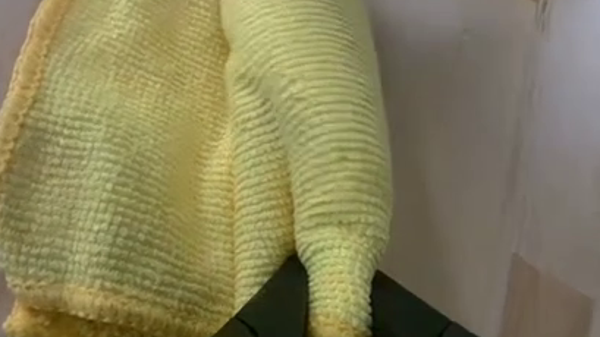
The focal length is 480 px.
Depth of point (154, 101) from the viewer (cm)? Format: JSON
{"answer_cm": 11.8}
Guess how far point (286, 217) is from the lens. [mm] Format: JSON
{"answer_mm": 103}
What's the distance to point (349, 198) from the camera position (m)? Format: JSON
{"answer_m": 0.098}
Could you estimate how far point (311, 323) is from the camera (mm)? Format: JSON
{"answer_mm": 82}
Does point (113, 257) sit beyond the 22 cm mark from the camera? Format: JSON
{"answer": false}
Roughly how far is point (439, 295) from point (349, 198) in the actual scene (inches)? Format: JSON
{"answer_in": 2.4}
